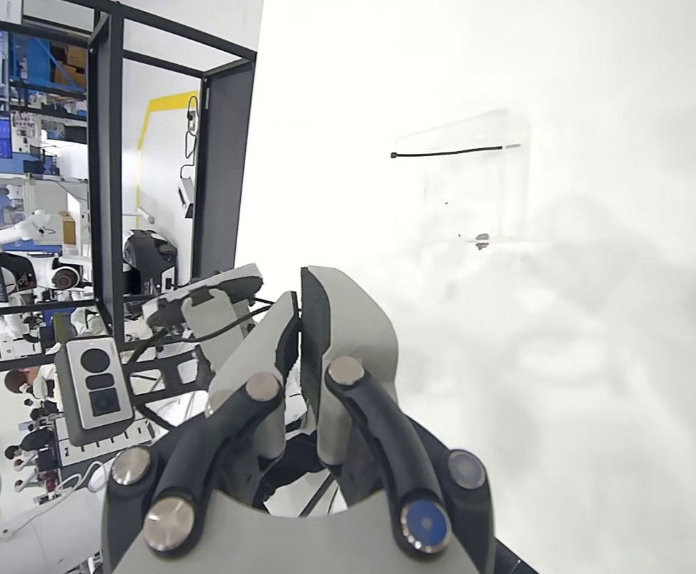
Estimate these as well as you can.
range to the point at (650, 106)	219 mm
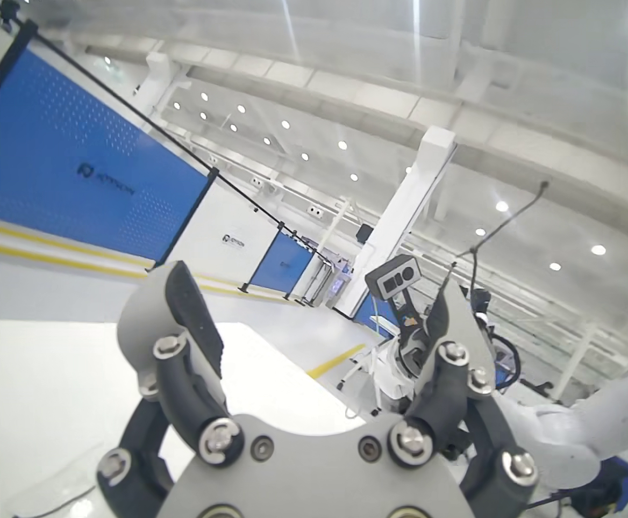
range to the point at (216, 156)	5720 mm
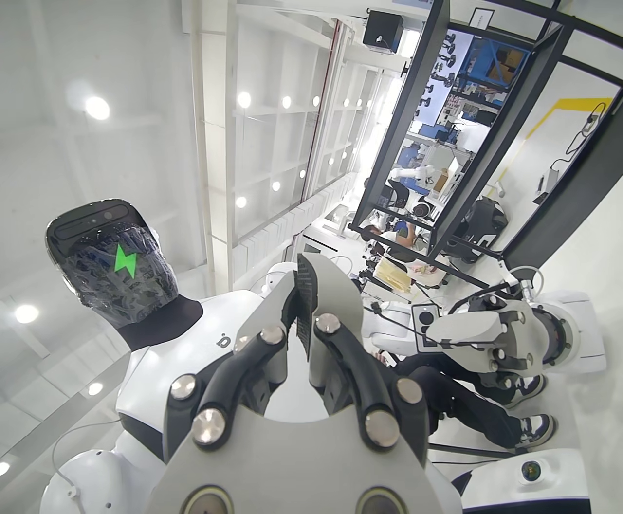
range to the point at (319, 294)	96 mm
